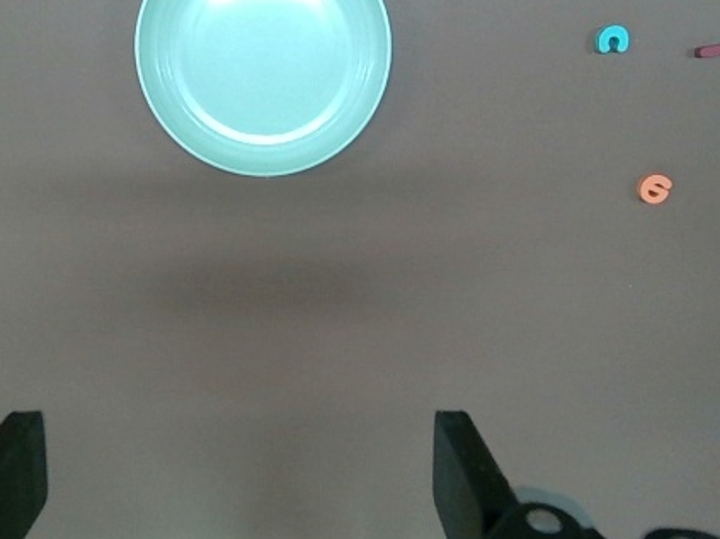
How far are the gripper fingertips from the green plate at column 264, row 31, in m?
Around 0.403 m to the green plate at column 264, row 31.

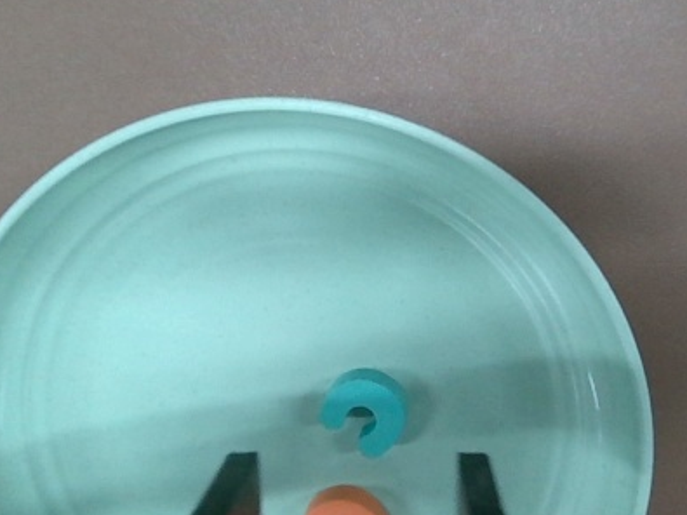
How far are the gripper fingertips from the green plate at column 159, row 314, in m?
Around 0.079 m to the green plate at column 159, row 314.

